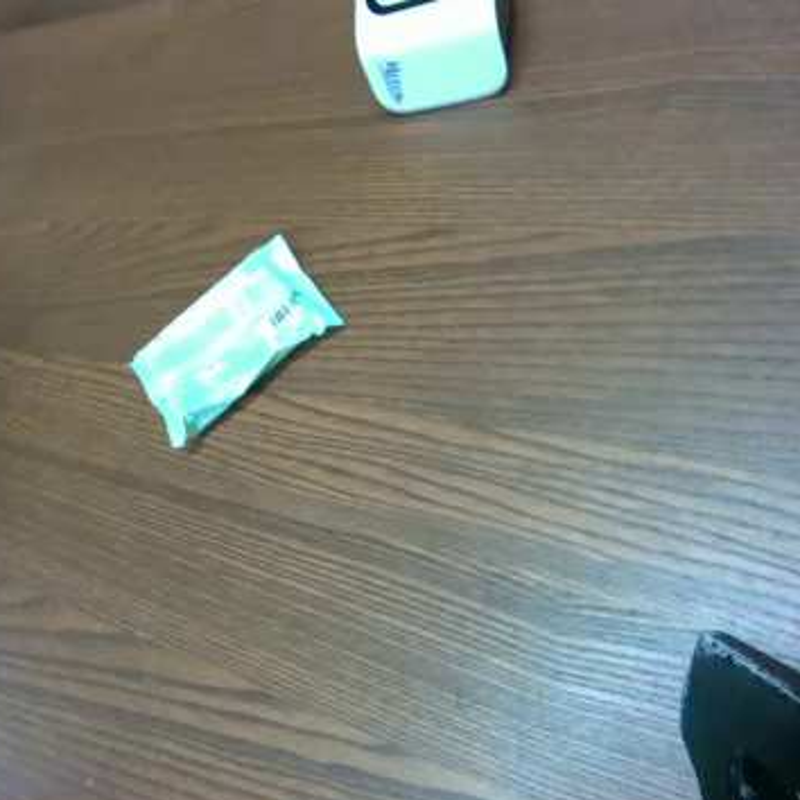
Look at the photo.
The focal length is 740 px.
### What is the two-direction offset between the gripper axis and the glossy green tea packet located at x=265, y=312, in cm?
4.0 left; 6.8 down

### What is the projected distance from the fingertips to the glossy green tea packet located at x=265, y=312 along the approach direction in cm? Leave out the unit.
36.7

